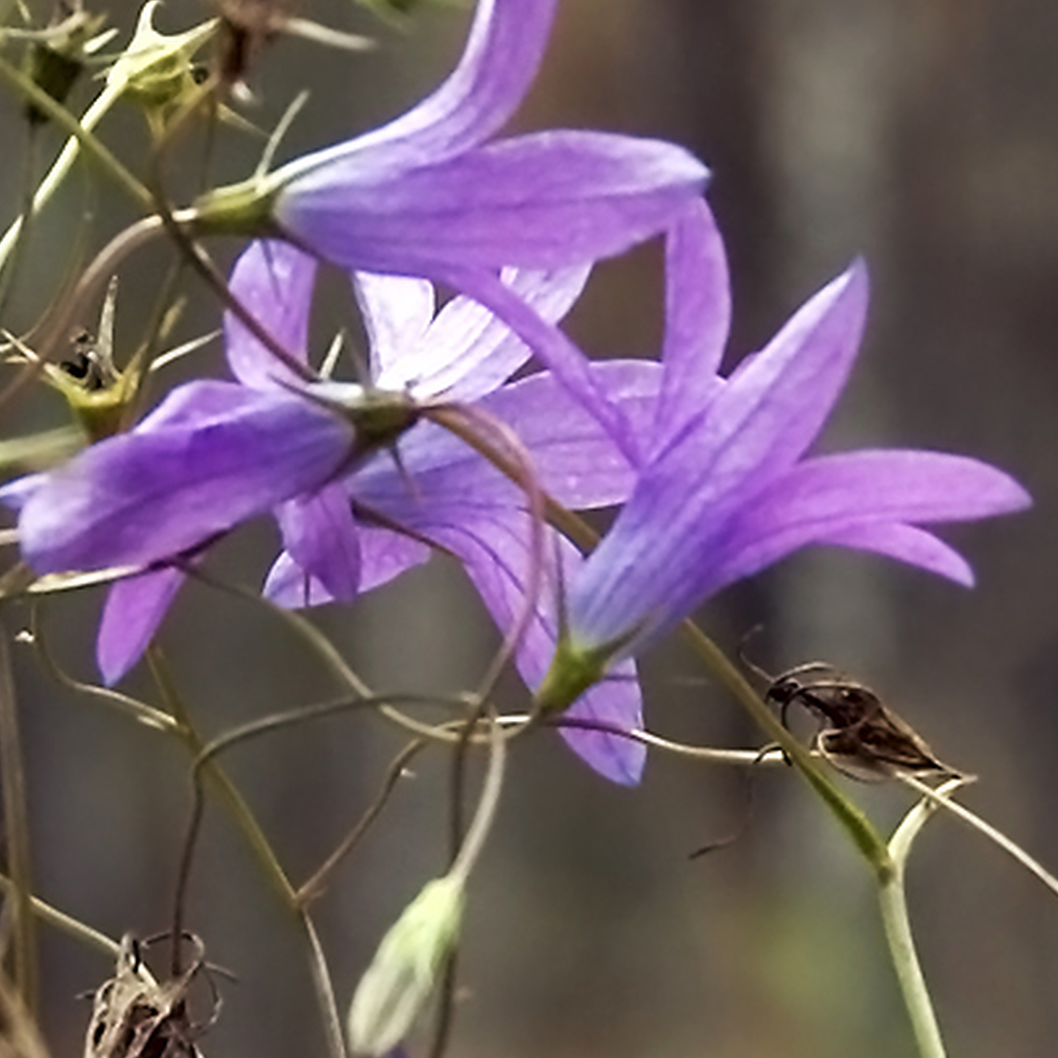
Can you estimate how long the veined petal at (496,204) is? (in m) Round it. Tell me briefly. It measures roughly 0.02 metres.
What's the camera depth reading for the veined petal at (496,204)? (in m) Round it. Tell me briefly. Its depth is about 0.17 metres.
